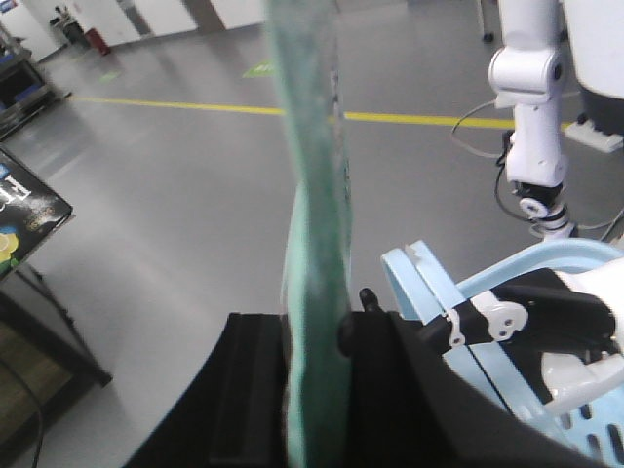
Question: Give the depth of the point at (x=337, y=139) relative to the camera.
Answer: Approx. 0.09 metres.

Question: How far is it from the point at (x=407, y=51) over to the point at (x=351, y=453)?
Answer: Approx. 3.37 metres.

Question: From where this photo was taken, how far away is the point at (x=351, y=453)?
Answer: Approx. 0.08 metres.

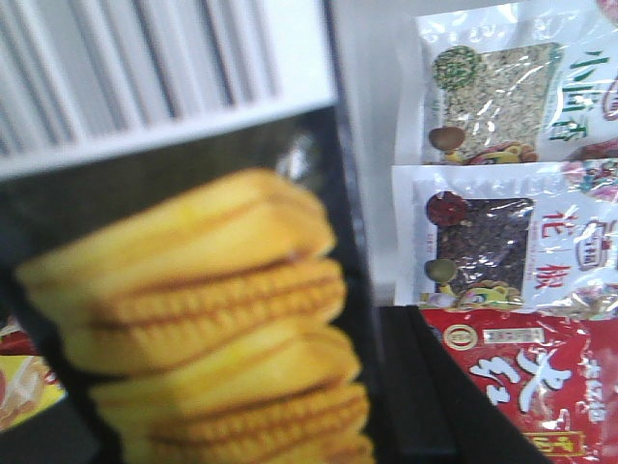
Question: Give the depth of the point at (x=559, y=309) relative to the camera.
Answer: Approx. 0.38 metres.

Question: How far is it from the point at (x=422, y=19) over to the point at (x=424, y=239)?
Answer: Approx. 0.16 metres.

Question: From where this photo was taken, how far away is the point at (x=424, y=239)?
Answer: Approx. 0.35 metres.

